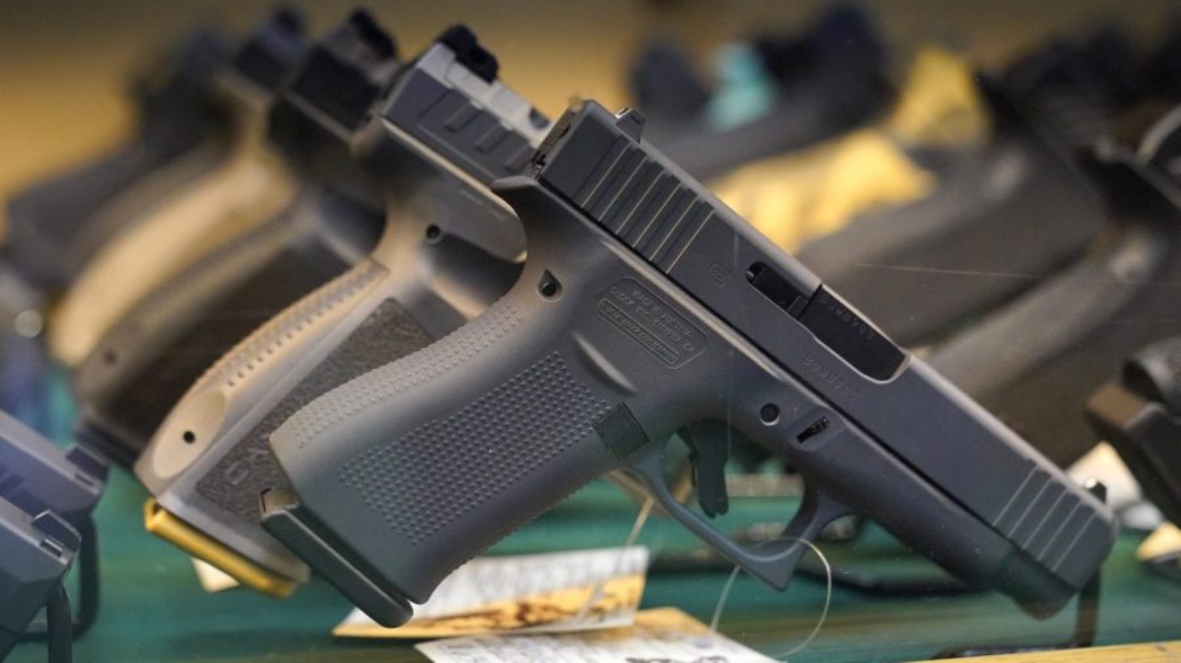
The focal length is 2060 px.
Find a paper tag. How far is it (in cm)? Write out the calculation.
Position in the image: (526, 596)
Edge pixels: (332, 633), (644, 573)
Apparent size = √((644 - 332)² + (633 - 573)²) = 318 px
Real size ≈ 8.9 cm
Distance = focal length · real size / apparent size = 2060 · 8.9 / 318 = 57.7 cm
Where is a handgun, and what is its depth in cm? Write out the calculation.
Position in the image: (648, 372)
Edge pixels: (274, 431), (1108, 510)
Apparent size = √((1108 - 274)² + (510 - 431)²) = 838 px
Real size ≈ 20.3 cm
Distance = focal length · real size / apparent size = 2060 · 20.3 / 838 = 49.9 cm
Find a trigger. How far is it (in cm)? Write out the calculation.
Position in the image: (709, 464)
Edge pixels: (705, 422), (714, 515)
Apparent size = √((714 - 705)² + (515 - 422)²) = 93 px
Real size ≈ 2.4 cm
Distance = focal length · real size / apparent size = 2060 · 2.4 / 93 = 53.2 cm
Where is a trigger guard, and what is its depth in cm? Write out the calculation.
Position in the image: (748, 558)
Edge pixels: (627, 471), (806, 548)
Apparent size = √((806 - 627)² + (548 - 471)²) = 195 px
Real size ≈ 5.0 cm
Distance = focal length · real size / apparent size = 2060 · 5.0 / 195 = 52.8 cm
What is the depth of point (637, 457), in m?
0.513
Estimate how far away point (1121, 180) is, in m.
0.610
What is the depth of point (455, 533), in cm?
49.6
